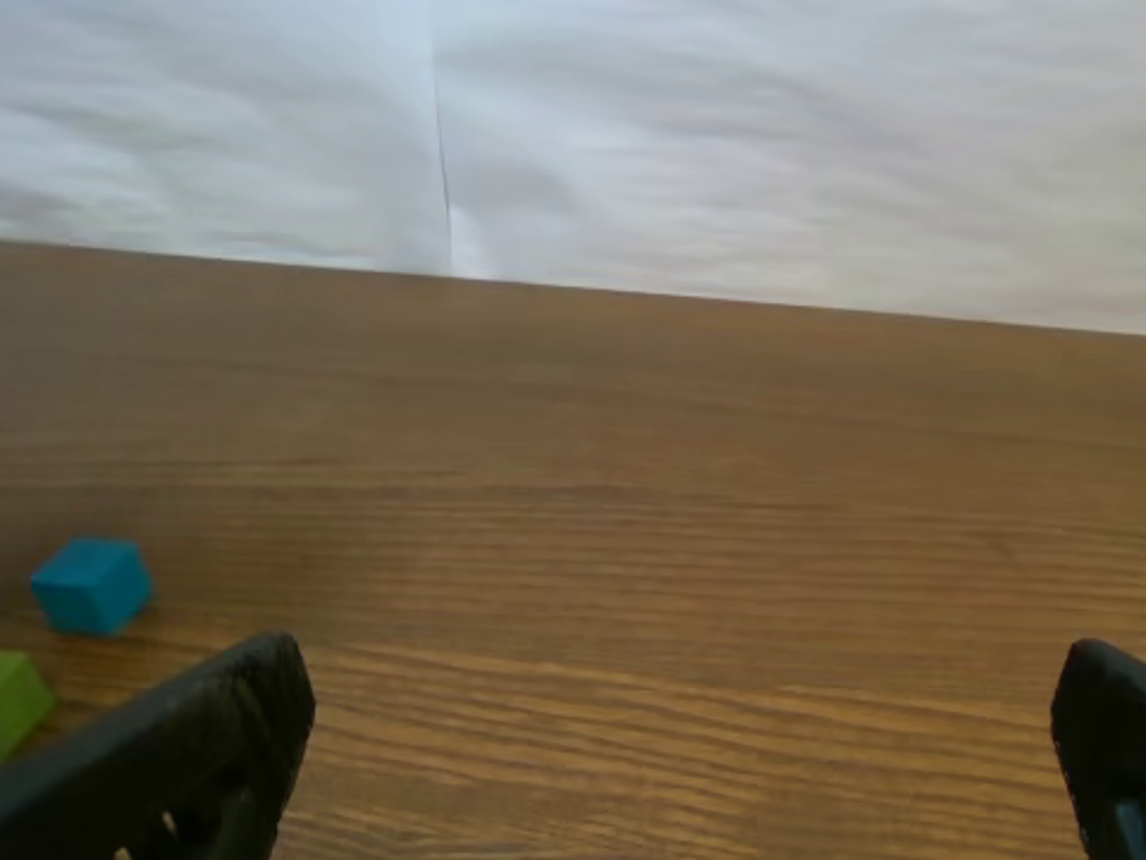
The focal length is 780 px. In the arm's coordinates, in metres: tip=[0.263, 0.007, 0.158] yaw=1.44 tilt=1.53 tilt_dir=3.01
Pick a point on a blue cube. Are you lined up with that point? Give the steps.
Blue cube: pixel (91, 586)
Spot straight below the gripper: below the picture
Offset right in the picture: about -0.227 m
Offset up in the picture: about 0.158 m
Picture right, in the arm's axes = (cos(yaw), sin(yaw)) = (cos(1.44), sin(1.44)) = (0.130, 0.991)
Picture up, in the arm's axes = (-sin(yaw), cos(yaw)) = (-0.991, 0.130)
Move = offset right * picture right + offset up * picture up = -0.227 * (0.130, 0.991) + 0.158 * (-0.991, 0.130) = (-0.186, -0.204) m
New position = tip + move = (0.263, 0.007) + (-0.186, -0.204) = (0.077, -0.197) m
Length of the move = sqrt((-0.186)^2 + (-0.204)^2) = 0.276 m
Lined up (within 0.02 m)? 0.276 >= 0.02, so no
